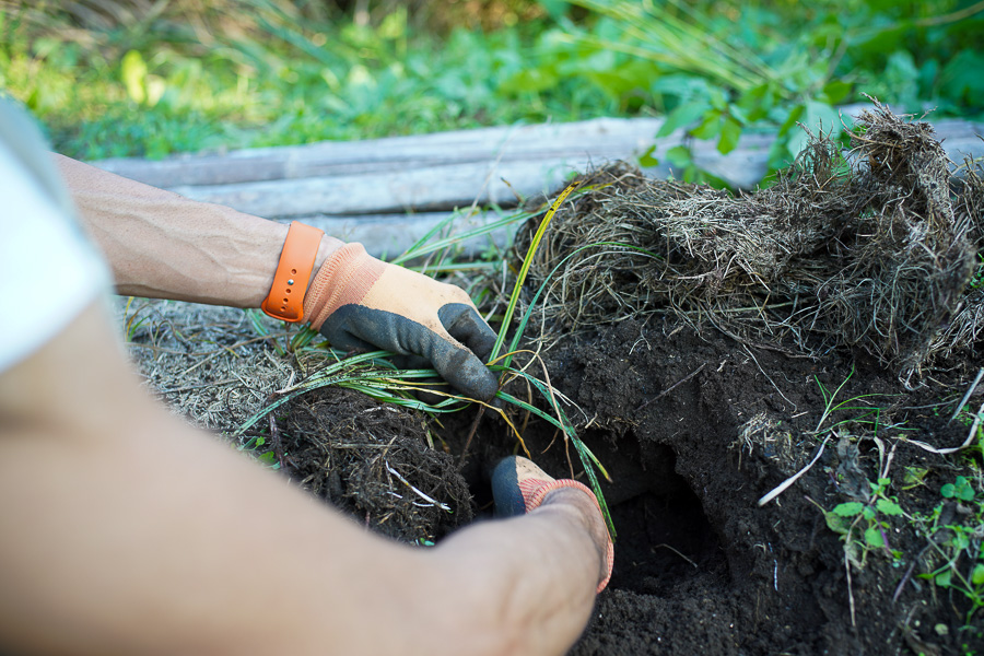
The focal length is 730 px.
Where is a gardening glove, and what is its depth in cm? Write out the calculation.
Pixel: (402, 317)
Edges: (315, 276), (496, 378)
Size in pixels = √((496 - 315)² + (378 - 276)²) = 208 px
Physical size ≈ 16.2 cm
Distance = focal length × physical size / size in pixels = 730 × 16.2 / 208 = 56.9 cm
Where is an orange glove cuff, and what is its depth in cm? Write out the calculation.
Pixel: (565, 483)
Edges: (538, 479), (613, 567)
Size in pixels = √((613 - 538)² + (567 - 479)²) = 116 px
Physical size ≈ 8.2 cm
Distance = focal length × physical size / size in pixels = 730 × 8.2 / 116 = 51.6 cm
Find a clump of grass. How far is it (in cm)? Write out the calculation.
Pixel: (432, 387)
Edges: (255, 321), (547, 374)
Size in pixels = √((547 - 255)² + (374 - 321)²) = 297 px
Physical size ≈ 23.2 cm
Distance = focal length × physical size / size in pixels = 730 × 23.2 / 297 = 57.0 cm
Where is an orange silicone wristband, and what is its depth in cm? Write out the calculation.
Pixel: (293, 272)
Edges: (280, 318), (307, 225)
Size in pixels = √((307 - 280)² + (318 - 225)²) = 97 px
Physical size ≈ 7.4 cm
Distance = focal length × physical size / size in pixels = 730 × 7.4 / 97 = 55.7 cm
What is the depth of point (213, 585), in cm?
27.5
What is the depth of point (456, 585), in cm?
32.5
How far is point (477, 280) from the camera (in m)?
0.680
